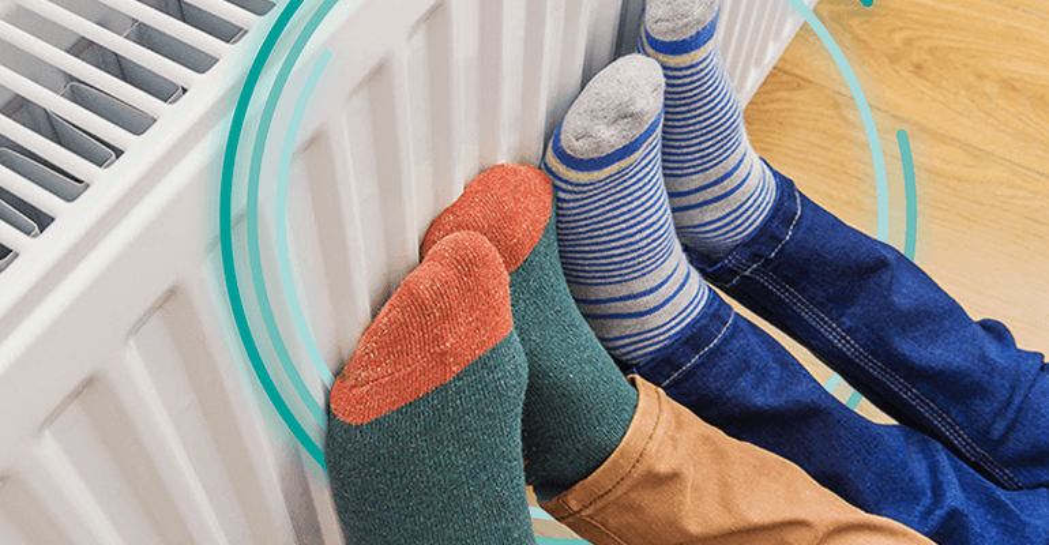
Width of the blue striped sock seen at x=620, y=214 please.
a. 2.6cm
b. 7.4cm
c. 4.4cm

b

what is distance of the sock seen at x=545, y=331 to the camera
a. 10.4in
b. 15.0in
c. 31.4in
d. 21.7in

c

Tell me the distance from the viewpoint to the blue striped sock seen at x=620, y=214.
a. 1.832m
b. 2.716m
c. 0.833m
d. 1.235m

c

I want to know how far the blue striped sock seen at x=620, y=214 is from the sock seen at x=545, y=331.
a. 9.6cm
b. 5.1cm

a

